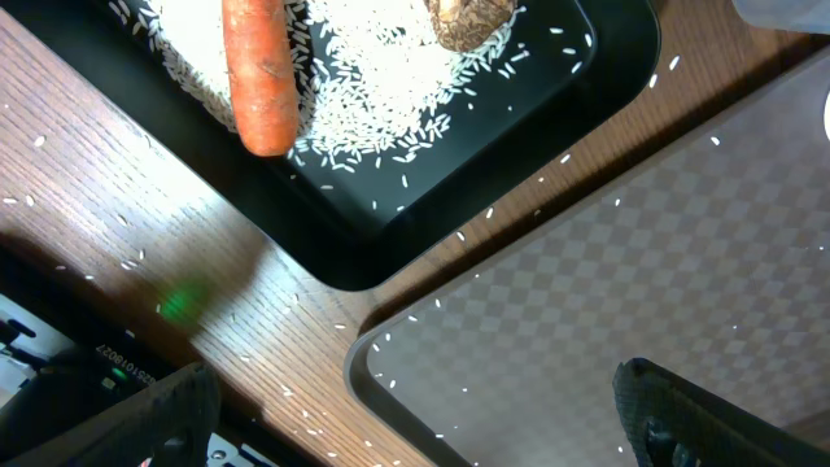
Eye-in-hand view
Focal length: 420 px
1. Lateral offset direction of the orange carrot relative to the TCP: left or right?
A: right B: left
B
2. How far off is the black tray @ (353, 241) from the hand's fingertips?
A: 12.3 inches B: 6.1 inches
B
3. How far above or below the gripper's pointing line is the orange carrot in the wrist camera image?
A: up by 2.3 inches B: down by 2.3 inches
A
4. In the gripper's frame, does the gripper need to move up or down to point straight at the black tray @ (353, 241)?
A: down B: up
A
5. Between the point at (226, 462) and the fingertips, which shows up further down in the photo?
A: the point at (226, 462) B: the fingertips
A
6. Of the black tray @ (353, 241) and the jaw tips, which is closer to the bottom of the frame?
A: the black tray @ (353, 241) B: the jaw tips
B
